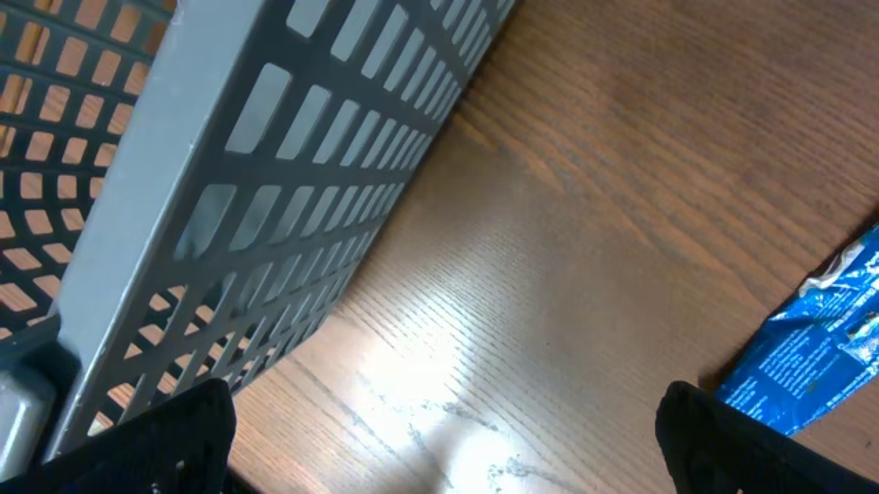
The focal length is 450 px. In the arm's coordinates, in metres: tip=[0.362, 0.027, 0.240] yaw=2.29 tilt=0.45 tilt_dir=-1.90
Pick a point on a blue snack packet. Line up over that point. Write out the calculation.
Blue snack packet: pixel (811, 358)
Going straight down, the gripper lands at: (517, 269)
Gap right in the picture ≈ 0.184 m
Gap up in the picture ≈ -0.045 m
Picture right, in the arm's axes = (cos(yaw), sin(yaw)) = (cos(2.29), sin(2.29)) = (-0.659, 0.752)
Picture up, in the arm's axes = (-sin(yaw), cos(yaw)) = (-0.752, -0.659)
Move = gap right × picture right + gap up × picture up = 0.184 × (-0.659, 0.752) + (-0.045) × (-0.752, -0.659) = (-0.087, 0.168) m
Goal = tip + move = (0.362, 0.027) + (-0.087, 0.168) = (0.275, 0.195) m
Distance to move = √((-0.087)² + 0.168²) = 0.189 m
Already lined up (within 0.02 m)? 0.189 ≥ 0.02, so no
